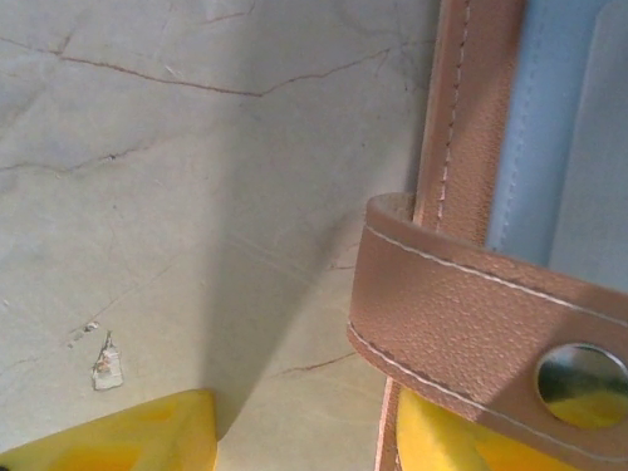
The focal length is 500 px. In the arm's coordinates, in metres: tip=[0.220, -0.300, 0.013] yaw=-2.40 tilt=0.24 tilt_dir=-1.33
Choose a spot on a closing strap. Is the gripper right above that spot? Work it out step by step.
Closing strap: pixel (457, 319)
Spot straight below the gripper: (306, 410)
Gap right in the image ≈ 0.016 m
Gap up in the image ≈ 0.030 m
Image right, in the arm's axes = (cos(yaw), sin(yaw)) = (cos(-2.40), sin(-2.40)) = (-0.737, -0.675)
Image up, in the arm's axes = (-sin(yaw), cos(yaw)) = (0.675, -0.737)
Move = gap right · image right + gap up · image up = 0.016 · (-0.737, -0.675) + 0.030 · (0.675, -0.737) = (0.008, -0.033) m
New position = tip + move = (0.220, -0.300) + (0.008, -0.033) = (0.228, -0.333) m
Length of the move = √(0.008² + (-0.033)²) = 0.034 m
Lined up (within 0.02 m)? 0.034 ≥ 0.02, so no
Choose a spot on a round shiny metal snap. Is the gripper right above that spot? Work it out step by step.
Round shiny metal snap: pixel (587, 386)
Spot straight below the gripper: (306, 410)
Gap right in the image ≈ 0.026 m
Gap up in the image ≈ 0.026 m
Image right, in the arm's axes = (cos(yaw), sin(yaw)) = (cos(-2.40), sin(-2.40)) = (-0.737, -0.675)
Image up, in the arm's axes = (-sin(yaw), cos(yaw)) = (0.675, -0.737)
Move = gap right · image right + gap up · image up = 0.026 · (-0.737, -0.675) + 0.026 · (0.675, -0.737) = (-0.002, -0.037) m
New position = tip + move = (0.220, -0.300) + (-0.002, -0.037) = (0.218, -0.337) m
Length of the move = √((-0.002)² + (-0.037)²) = 0.037 m
Lined up (within 0.02 m)? 0.037 ≥ 0.02, so no
